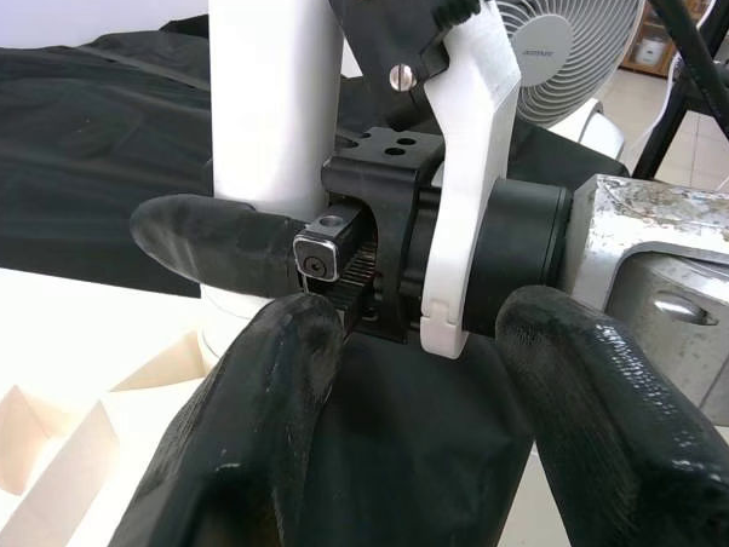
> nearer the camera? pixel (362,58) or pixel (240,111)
pixel (362,58)
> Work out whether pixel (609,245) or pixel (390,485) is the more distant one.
pixel (390,485)
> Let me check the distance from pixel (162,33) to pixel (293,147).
about 0.644 meters
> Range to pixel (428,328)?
about 0.137 meters
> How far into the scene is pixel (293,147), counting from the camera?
about 0.146 meters
